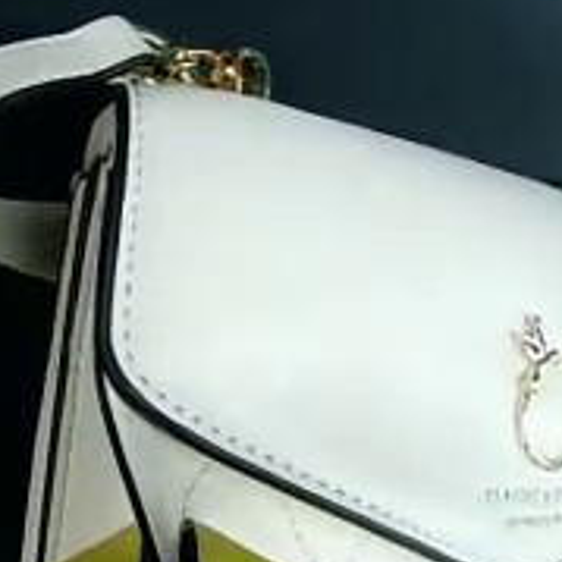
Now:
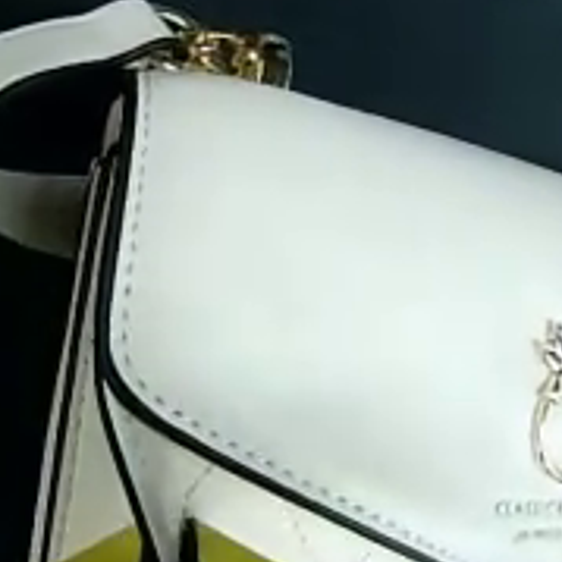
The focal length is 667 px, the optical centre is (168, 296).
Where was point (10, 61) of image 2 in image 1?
moved
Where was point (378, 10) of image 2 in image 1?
out of view
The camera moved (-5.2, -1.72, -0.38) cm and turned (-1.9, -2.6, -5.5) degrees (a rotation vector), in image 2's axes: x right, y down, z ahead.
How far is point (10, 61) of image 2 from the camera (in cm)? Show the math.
Match in image 1: it moved, so can't triangulate
Depth ≈ 13.8 cm
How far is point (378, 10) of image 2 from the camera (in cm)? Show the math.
Match in image 1: out of view, so can't triangulate
Depth ≈ 17.0 cm
